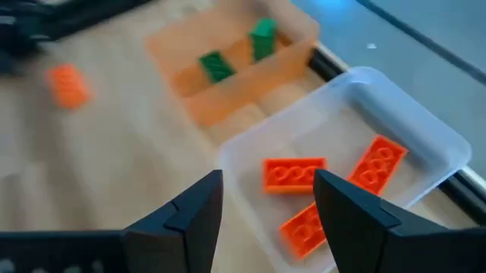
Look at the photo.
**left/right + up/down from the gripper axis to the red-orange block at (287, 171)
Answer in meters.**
It's 0.029 m to the right and 0.064 m down.

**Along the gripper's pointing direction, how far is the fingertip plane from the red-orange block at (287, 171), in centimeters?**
12.3 cm in the pointing direction.

